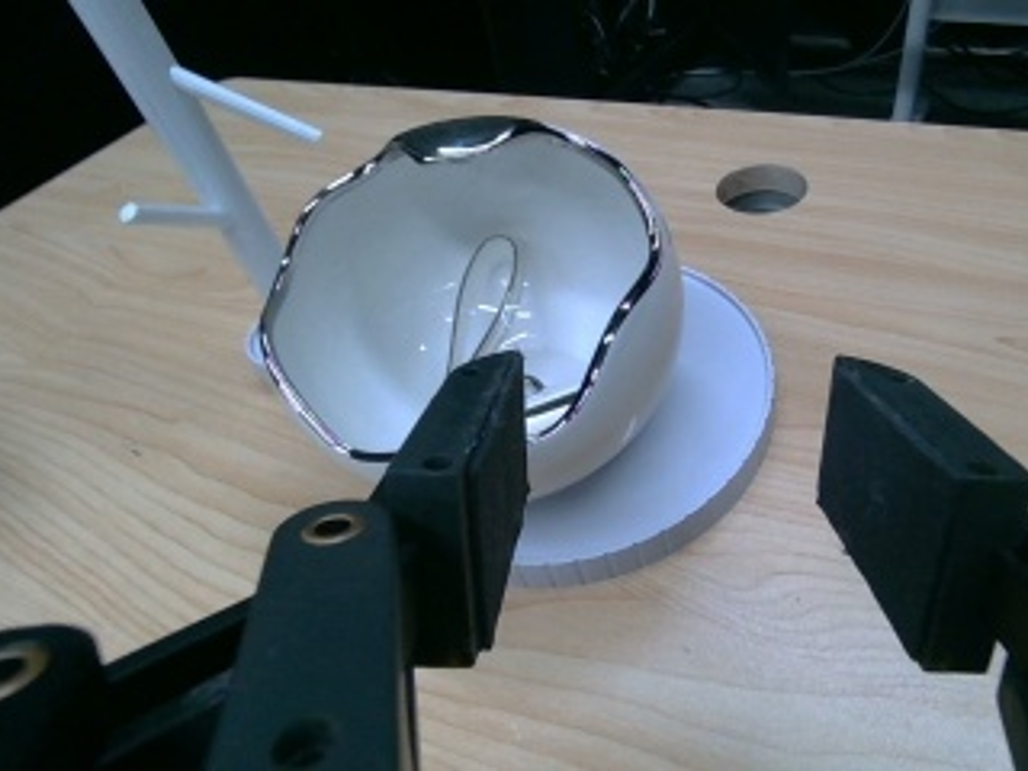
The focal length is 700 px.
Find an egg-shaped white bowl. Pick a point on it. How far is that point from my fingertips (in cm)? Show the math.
Where the fingertips would meet: at (673, 439), depth ≈ 11.2 cm
Egg-shaped white bowl: at (480, 248), depth ≈ 28.1 cm
Ahead = object depth - fingertip depth = 28.1 - 11.2 = 16.9 cm
Right of the fingertips ≈ -6.4 cm
Down from the fingertips ≈ -6.4 cm
Total distance = √(ahead² + right² + down²) = √(16.9² + (-6.4)² + (-6.4)²) = 19.2 cm
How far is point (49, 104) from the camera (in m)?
0.726
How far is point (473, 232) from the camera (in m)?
0.278
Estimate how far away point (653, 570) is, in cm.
23.9
